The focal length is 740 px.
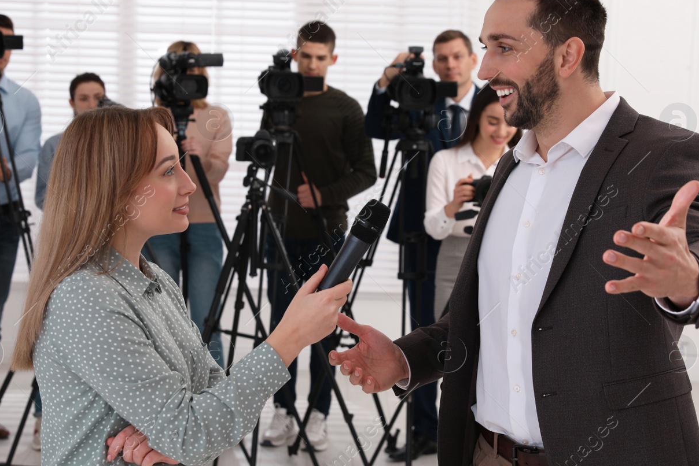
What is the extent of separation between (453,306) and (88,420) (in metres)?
0.70

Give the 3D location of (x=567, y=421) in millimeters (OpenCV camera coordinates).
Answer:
(359, 311, 1231)

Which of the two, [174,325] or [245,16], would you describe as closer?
[174,325]

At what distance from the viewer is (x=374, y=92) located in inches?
131

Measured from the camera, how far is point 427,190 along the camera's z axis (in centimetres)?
316

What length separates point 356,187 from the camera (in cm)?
333

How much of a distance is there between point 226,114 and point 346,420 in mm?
1577

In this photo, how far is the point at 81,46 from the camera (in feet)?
15.1

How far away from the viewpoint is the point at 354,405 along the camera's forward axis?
410 centimetres

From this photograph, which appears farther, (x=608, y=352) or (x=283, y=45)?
(x=283, y=45)

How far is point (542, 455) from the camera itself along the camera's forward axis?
1305 millimetres

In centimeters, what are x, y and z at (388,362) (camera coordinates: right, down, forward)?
(8, 25, 146)

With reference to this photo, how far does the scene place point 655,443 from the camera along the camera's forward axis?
1.18 metres

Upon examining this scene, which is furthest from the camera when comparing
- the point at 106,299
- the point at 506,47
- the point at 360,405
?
the point at 360,405

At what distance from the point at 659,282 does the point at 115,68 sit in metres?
4.25

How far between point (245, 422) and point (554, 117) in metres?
0.78

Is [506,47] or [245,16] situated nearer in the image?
[506,47]

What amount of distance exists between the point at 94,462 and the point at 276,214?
192 centimetres

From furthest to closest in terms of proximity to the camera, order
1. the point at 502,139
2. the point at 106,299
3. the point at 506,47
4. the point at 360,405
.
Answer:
1. the point at 360,405
2. the point at 502,139
3. the point at 506,47
4. the point at 106,299

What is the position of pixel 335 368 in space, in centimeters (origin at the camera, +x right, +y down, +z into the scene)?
(-7, 71, 386)

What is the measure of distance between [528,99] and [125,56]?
3758 mm

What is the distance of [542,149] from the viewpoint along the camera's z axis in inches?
56.3

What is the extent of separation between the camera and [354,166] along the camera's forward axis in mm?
3453
